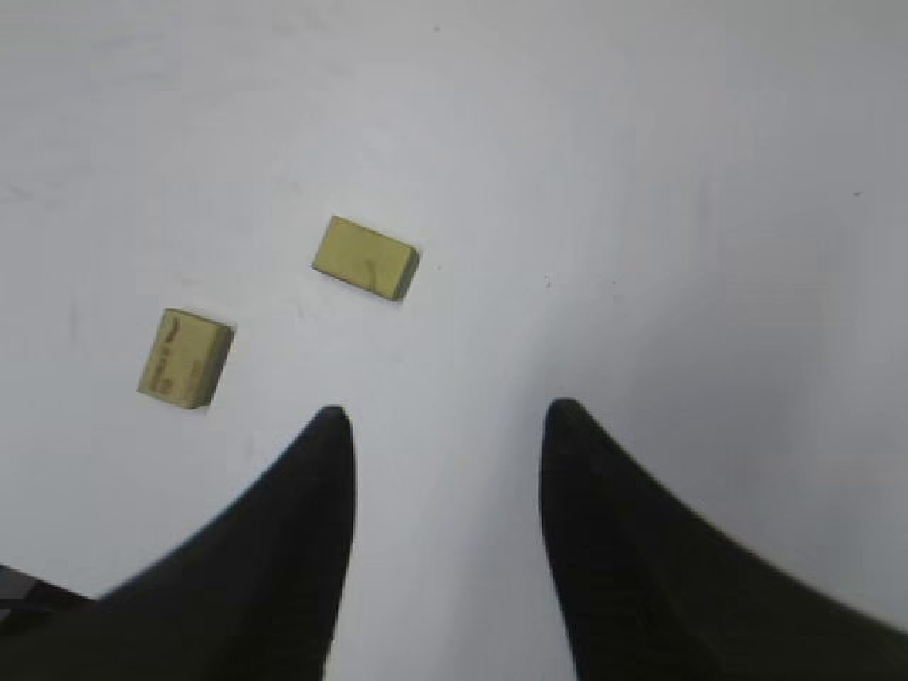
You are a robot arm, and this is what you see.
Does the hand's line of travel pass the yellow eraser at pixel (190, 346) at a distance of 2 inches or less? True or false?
False.

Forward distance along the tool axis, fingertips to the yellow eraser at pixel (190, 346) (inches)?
About 5.0 inches.

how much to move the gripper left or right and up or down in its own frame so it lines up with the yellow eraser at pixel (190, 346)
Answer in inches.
Left 3.6 inches and down 1.6 inches.

